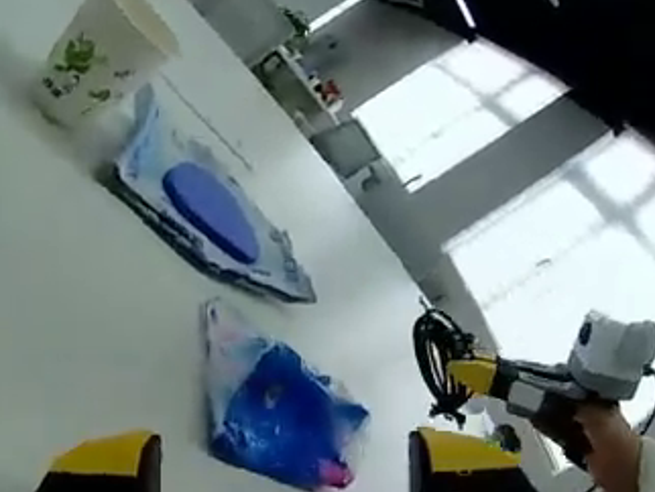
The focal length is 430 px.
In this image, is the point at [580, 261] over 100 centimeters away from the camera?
Yes
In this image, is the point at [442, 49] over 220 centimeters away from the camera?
Yes
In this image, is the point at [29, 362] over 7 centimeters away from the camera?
Yes
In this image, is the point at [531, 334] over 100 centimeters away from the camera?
Yes
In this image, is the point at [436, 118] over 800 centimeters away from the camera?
No
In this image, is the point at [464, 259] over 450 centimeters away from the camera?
No
